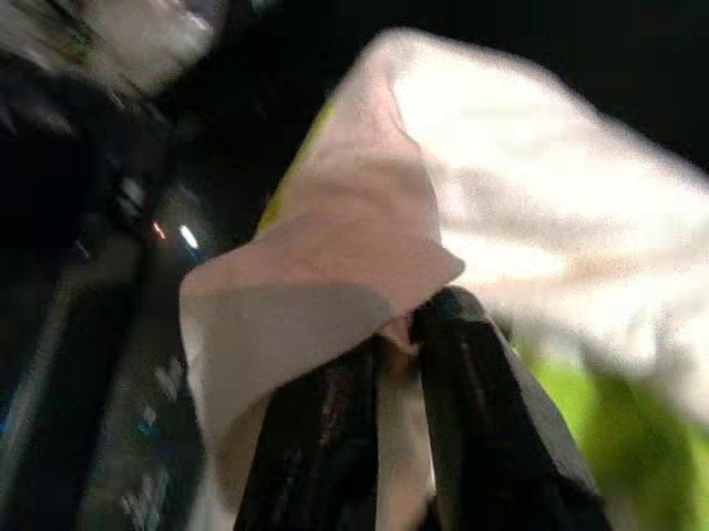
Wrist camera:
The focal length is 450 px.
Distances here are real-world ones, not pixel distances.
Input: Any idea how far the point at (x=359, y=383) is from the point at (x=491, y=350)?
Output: Approximately 0.022 metres.
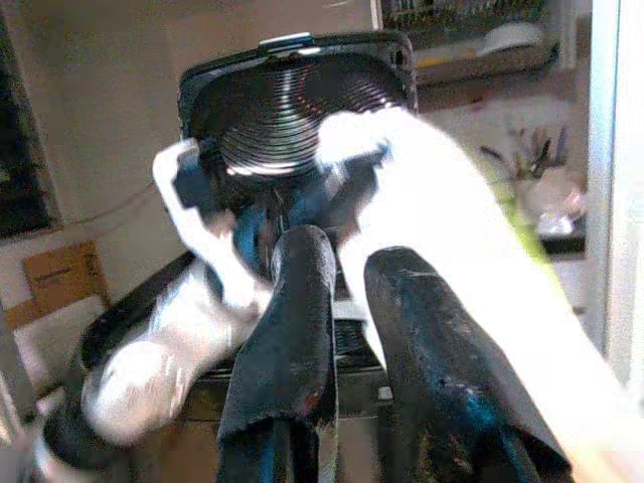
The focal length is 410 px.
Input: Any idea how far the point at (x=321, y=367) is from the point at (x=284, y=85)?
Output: Approximately 0.718 metres.
